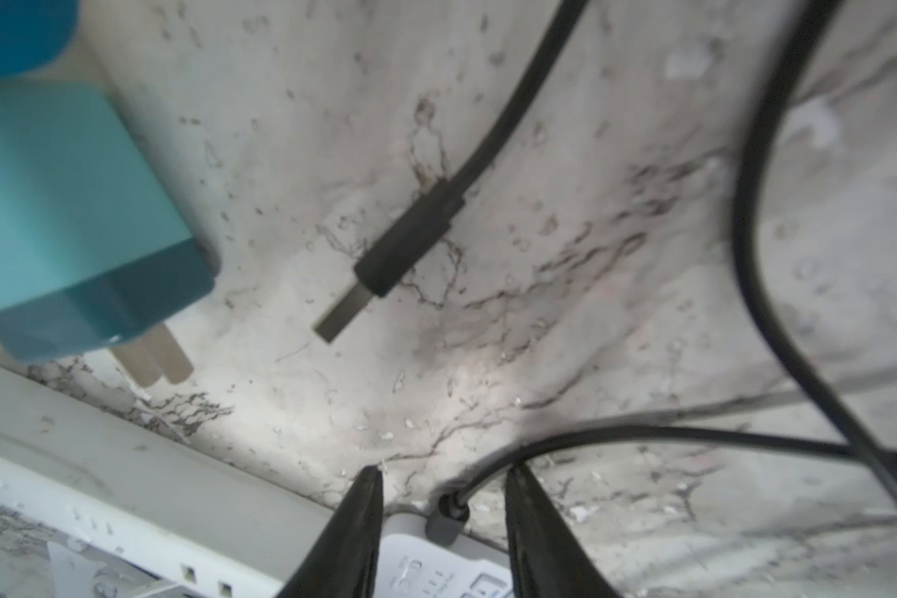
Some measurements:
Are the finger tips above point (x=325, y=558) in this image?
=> Yes.
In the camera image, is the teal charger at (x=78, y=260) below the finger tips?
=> No.
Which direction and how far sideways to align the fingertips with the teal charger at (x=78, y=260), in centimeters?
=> Should be 7 centimetres to the left.
